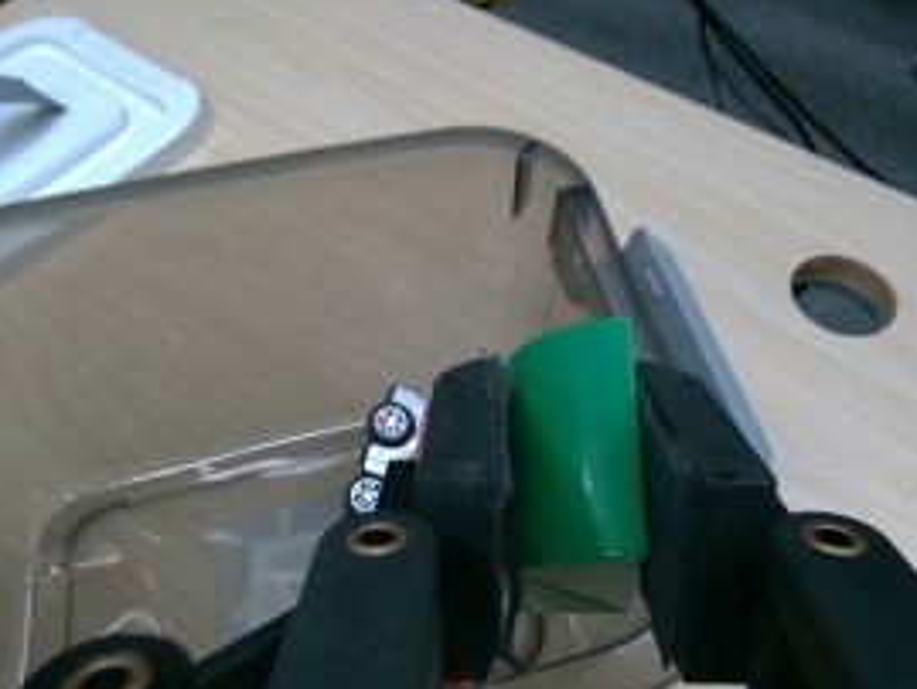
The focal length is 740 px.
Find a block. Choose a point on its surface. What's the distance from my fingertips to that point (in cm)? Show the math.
Where the fingertips would meet: pixel (558, 414), depth ≈ 11.2 cm
Block: pixel (570, 441), depth ≈ 9.1 cm
Forward = object depth − fingertip depth = 9.1 − 11.2 = -2.1 cm
Right of the fingertips ≈ 0.0 cm
Down from the fingertips ≈ 0.2 cm
Straight-line distance = √(forward² + right² + down²) = √((-2.1)² + 0.0² + 0.2²) = 2.1 cm
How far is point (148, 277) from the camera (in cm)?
23.5
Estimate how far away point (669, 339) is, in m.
0.211
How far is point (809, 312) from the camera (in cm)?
35.7
